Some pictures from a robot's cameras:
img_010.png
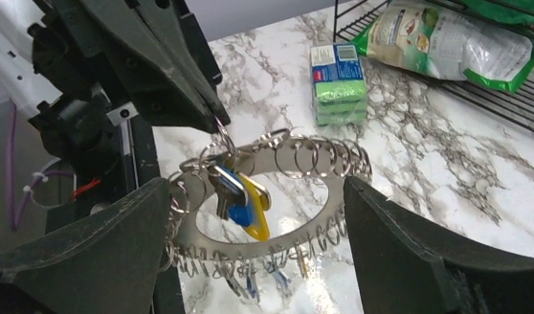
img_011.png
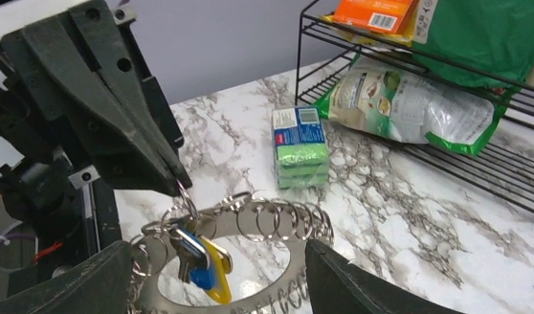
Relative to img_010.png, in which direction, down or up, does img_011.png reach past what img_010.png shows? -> up
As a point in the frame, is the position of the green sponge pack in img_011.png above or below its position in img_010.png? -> below
